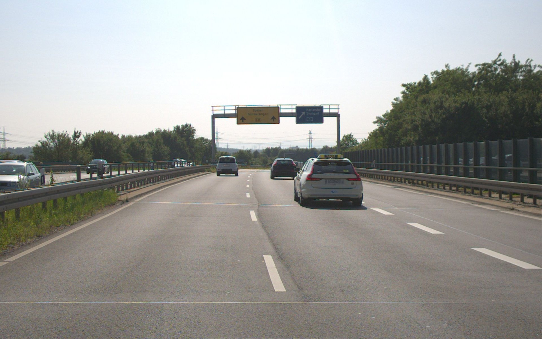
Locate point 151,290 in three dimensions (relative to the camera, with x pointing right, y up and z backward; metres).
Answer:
(-1.32, -1.38, -10.77)

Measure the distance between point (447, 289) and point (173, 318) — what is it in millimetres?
3719

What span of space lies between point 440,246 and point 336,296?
6.58 m

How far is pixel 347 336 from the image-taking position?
8256mm

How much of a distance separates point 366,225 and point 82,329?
13597 millimetres

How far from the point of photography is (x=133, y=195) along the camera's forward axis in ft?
108

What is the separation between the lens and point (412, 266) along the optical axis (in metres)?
13.5

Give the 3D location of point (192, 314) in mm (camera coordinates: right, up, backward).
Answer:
(-734, -1412, -9279)

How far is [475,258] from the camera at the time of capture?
49.0ft

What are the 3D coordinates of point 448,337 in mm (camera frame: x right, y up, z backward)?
(1542, -1464, -8314)

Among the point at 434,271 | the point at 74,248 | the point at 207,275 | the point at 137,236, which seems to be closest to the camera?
the point at 207,275

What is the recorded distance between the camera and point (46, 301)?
32.9 ft

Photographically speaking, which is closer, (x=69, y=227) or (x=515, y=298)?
(x=515, y=298)

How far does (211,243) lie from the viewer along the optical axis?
16.9 metres

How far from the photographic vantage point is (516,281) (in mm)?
12174

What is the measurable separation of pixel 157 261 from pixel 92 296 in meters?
3.62

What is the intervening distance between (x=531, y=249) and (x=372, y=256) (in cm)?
331

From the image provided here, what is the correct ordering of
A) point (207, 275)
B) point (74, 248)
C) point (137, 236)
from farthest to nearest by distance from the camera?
1. point (137, 236)
2. point (74, 248)
3. point (207, 275)

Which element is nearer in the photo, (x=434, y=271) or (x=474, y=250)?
(x=434, y=271)

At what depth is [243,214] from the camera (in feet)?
80.9

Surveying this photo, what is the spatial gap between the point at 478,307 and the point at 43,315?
436 centimetres

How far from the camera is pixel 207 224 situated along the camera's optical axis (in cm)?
2143

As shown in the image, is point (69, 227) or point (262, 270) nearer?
point (262, 270)
